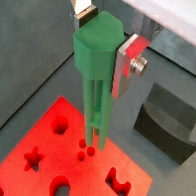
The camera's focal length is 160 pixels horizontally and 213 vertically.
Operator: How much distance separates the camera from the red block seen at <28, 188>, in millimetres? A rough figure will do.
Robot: about 254 mm
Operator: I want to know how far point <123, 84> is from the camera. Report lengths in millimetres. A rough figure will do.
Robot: about 136 mm
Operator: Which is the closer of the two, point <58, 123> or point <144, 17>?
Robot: point <144, 17>
